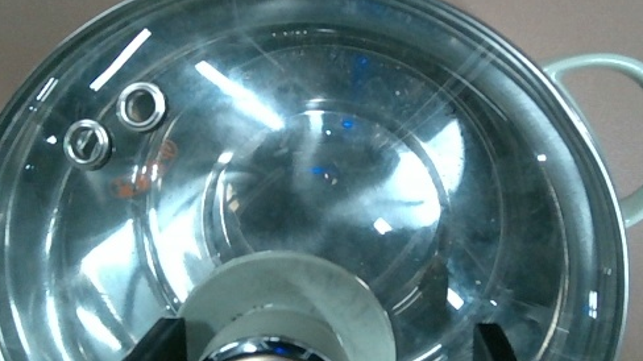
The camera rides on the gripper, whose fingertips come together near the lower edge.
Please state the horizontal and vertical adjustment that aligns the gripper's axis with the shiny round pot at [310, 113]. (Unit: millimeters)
left 12 mm, up 76 mm
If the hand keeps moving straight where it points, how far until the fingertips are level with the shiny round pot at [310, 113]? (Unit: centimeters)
6.1 cm
